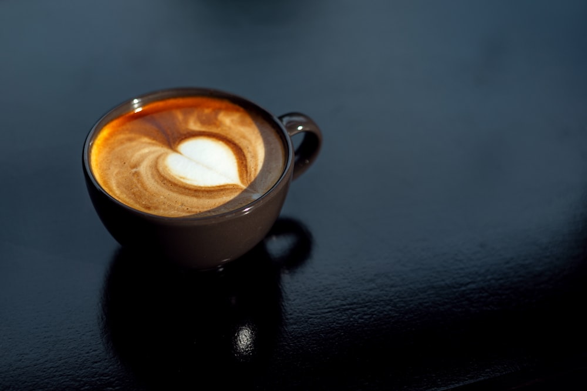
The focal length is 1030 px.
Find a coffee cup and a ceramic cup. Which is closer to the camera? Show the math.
Coffee cup: at (195, 172), depth ~ 50.1 cm
Ceramic cup: at (203, 229), depth ~ 45.5 cm
Depths: 45.5 < 50.1
Closer to the camera: ceramic cup
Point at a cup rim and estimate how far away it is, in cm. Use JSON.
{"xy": [177, 94], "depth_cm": 52.9}
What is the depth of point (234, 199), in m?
0.49
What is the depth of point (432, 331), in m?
0.49
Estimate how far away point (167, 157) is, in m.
0.51
